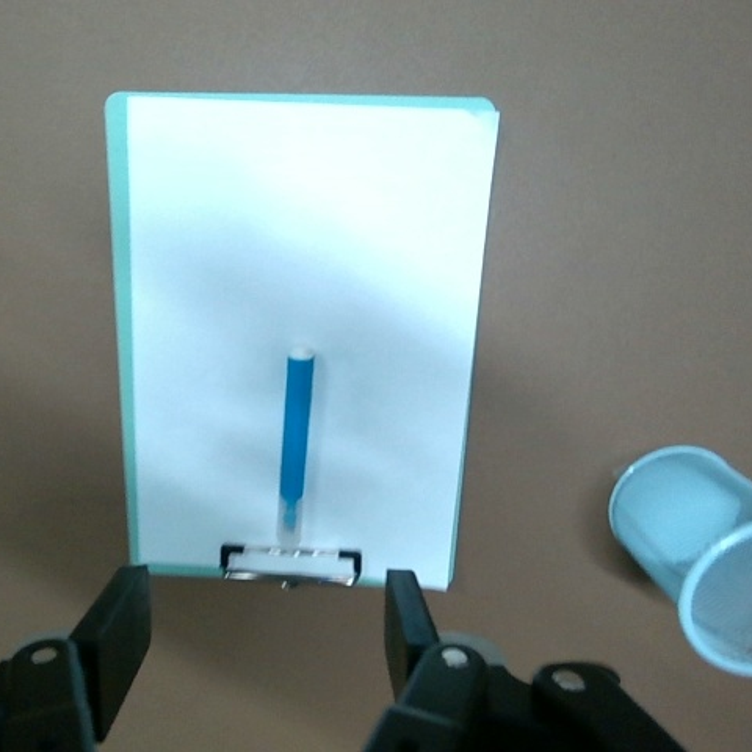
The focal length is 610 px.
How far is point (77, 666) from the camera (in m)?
0.111
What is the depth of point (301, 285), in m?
0.368
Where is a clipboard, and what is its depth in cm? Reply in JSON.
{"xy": [284, 223], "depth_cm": 35.9}
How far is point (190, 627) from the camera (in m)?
0.434
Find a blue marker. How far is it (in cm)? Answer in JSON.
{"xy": [301, 359], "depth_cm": 36.8}
